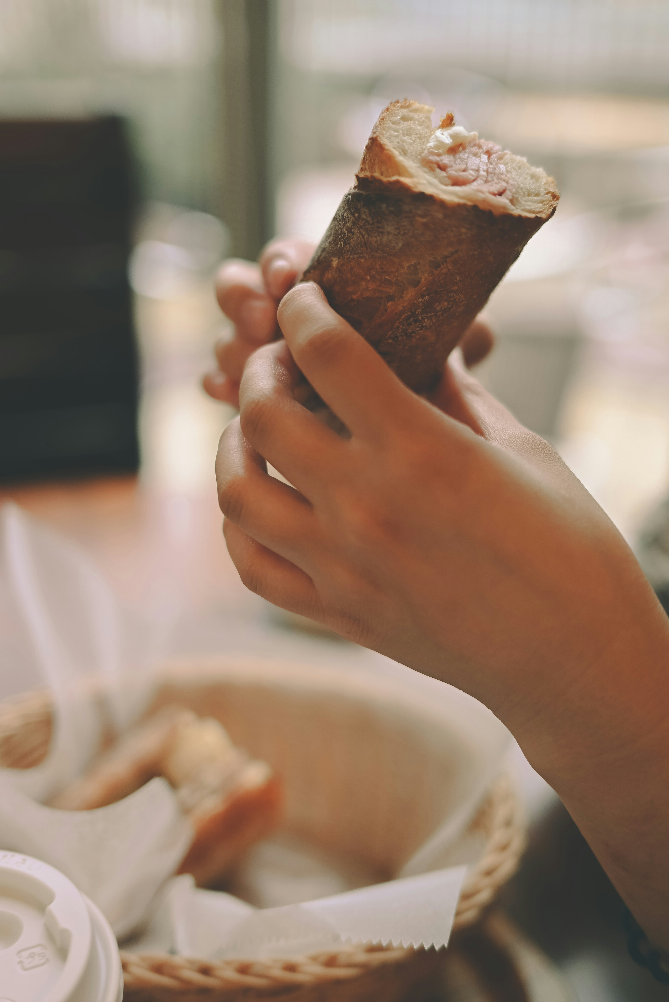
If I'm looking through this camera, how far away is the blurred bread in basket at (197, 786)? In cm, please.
42.8 cm.
